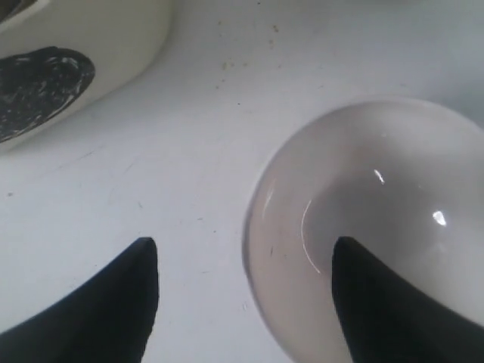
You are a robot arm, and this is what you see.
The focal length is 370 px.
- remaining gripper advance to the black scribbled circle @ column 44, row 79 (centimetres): 3.4
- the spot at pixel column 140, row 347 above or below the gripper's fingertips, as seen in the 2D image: below
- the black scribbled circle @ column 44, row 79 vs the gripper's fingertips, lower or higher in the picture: higher
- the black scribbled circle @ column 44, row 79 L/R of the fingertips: left
